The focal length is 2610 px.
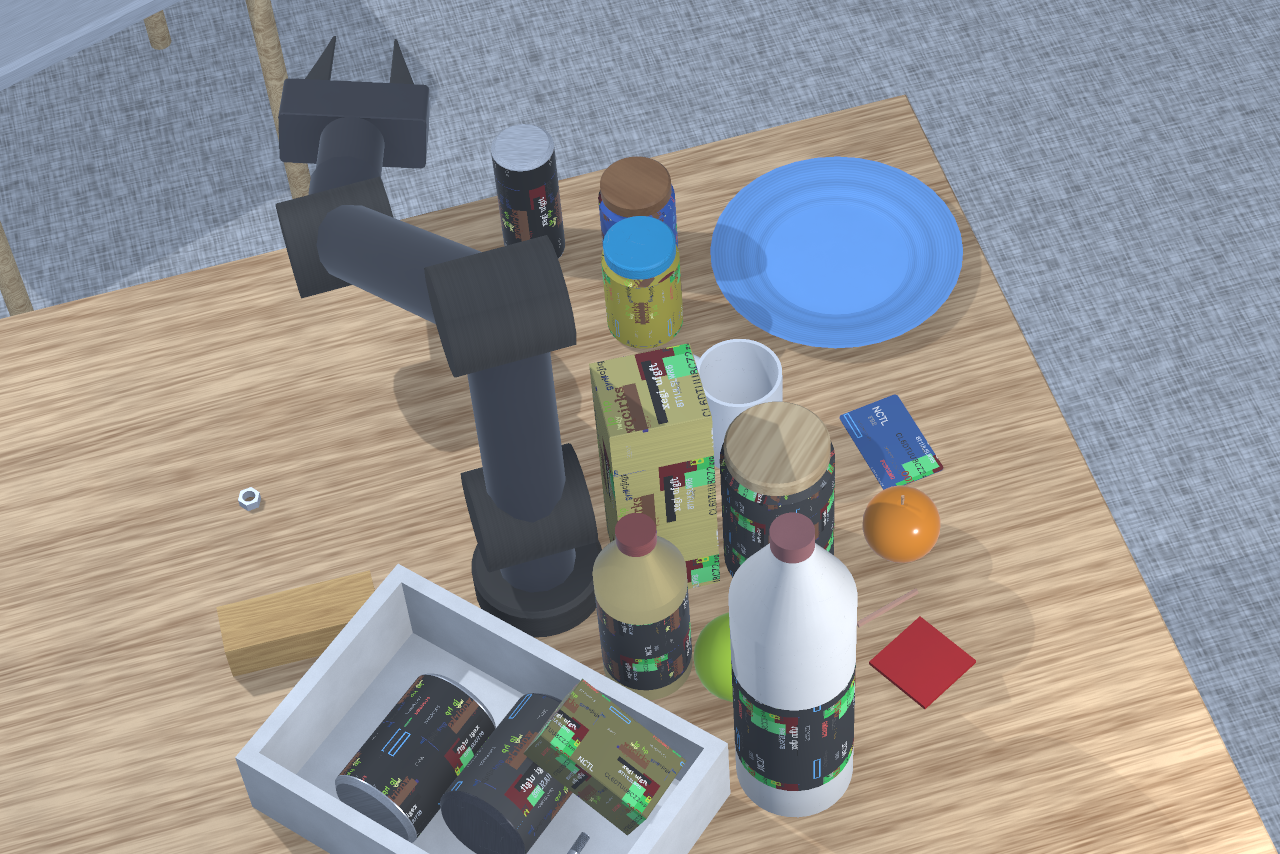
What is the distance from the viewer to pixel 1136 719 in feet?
6.47

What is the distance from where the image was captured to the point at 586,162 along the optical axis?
3300 mm

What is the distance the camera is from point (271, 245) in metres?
3.24

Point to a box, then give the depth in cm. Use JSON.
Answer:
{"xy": [659, 451], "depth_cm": 191.0}

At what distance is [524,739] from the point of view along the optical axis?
6.222 ft

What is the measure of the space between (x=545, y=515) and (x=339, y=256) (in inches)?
10.21

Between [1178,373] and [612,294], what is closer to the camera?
[612,294]

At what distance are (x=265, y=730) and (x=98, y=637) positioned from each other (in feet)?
0.72

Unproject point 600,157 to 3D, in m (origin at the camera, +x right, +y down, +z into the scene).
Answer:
(-0.050, -0.342, 3.304)

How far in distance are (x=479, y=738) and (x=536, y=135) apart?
21.19 inches

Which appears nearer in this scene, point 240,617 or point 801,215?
point 240,617

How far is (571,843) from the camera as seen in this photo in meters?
1.93

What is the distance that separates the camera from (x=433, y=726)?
1913 millimetres

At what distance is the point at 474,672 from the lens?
2024 mm

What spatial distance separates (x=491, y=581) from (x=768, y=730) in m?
0.30

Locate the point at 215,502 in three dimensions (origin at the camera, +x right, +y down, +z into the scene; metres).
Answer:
(-0.348, 0.062, 2.138)

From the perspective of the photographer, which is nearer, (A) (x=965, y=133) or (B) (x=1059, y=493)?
(B) (x=1059, y=493)

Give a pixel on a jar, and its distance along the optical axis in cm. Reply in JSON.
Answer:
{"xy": [642, 282], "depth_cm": 213.9}

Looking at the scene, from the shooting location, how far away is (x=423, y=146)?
7.217 ft
